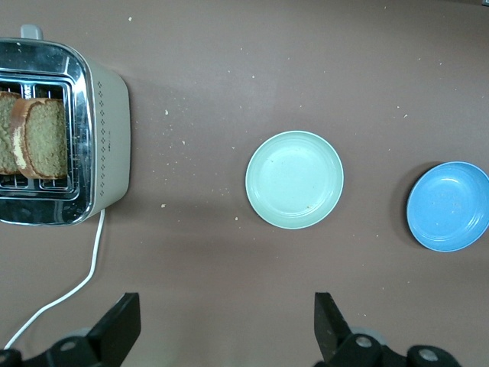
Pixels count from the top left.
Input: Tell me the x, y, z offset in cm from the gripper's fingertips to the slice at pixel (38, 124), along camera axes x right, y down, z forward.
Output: (-24.9, -14.0, 20.0)
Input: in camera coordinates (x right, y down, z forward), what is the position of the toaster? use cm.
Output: (-26.7, -15.2, 37.6)
